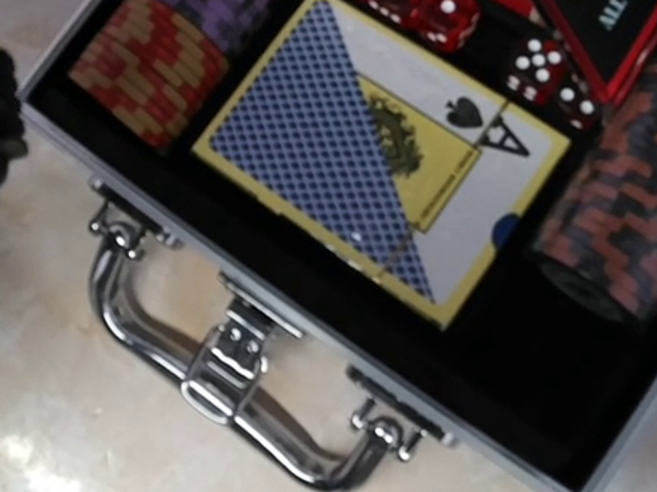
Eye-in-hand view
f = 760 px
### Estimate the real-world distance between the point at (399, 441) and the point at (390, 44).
11.4 centimeters

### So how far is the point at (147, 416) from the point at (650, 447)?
15.4 centimeters

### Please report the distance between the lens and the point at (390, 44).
22.2 centimeters

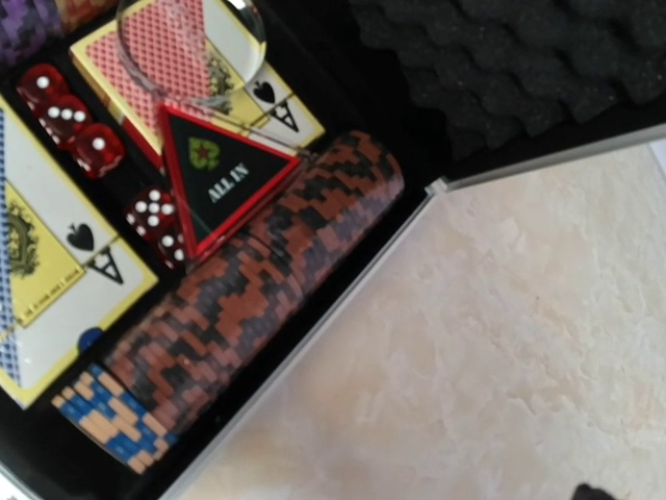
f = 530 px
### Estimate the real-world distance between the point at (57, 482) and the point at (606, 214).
37.7 centimeters

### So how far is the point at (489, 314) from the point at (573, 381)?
8.8 centimeters

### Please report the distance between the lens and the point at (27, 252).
16.6 centimeters

